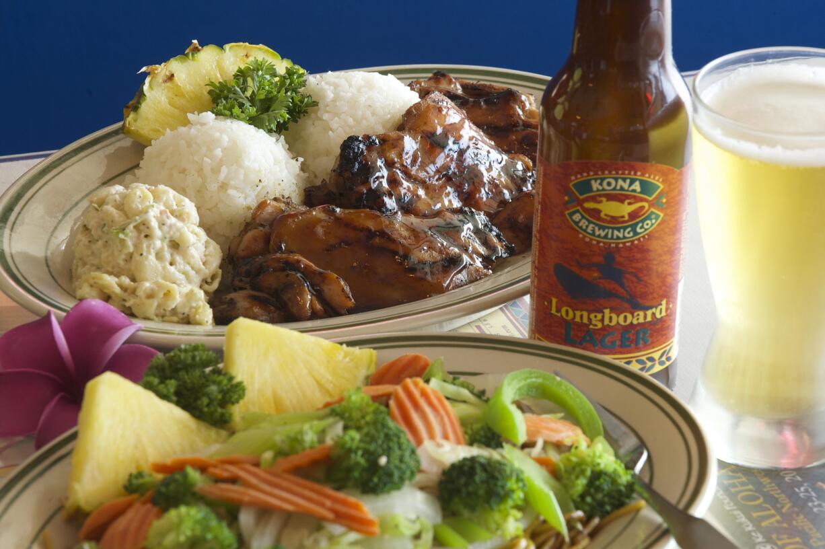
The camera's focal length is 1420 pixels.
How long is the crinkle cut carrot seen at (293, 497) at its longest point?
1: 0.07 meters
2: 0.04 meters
1

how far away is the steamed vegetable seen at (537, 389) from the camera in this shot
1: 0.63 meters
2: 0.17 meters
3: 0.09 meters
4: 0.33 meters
1

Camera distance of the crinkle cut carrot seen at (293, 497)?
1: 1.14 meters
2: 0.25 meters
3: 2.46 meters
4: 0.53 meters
4

